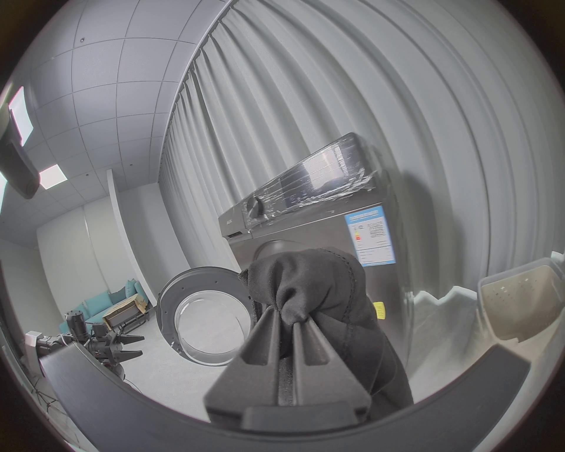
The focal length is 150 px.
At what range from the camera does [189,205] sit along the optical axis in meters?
2.131

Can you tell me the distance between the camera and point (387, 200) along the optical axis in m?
0.224

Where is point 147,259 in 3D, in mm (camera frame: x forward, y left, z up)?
(2925, 3305, -842)

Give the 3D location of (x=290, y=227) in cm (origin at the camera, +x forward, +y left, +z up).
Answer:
(36.1, -1.8, -0.5)

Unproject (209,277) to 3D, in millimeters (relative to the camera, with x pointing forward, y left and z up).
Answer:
(505, 266, -190)

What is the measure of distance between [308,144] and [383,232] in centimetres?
76.3

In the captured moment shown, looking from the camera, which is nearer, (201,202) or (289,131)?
(289,131)

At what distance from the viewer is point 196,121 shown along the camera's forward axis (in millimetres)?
1384

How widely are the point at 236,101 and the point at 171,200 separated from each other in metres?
2.940

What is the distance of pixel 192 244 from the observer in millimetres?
2687

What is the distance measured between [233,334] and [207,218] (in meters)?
1.603

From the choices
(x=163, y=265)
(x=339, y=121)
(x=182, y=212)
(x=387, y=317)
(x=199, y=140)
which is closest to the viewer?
(x=387, y=317)

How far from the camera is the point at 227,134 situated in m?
1.142

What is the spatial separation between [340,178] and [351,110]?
599 mm

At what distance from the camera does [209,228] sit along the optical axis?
188.4cm

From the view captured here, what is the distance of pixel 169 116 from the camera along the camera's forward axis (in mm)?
1791

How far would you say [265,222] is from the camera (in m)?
0.408

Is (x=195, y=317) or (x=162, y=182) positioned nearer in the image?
(x=195, y=317)

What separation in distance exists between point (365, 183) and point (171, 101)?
9.479 feet

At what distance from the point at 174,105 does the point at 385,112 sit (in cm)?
275.5

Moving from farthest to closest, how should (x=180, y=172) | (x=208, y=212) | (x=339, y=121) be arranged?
(x=180, y=172)
(x=208, y=212)
(x=339, y=121)

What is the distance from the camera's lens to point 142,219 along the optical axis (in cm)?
303.9

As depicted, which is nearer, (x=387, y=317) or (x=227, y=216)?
(x=387, y=317)
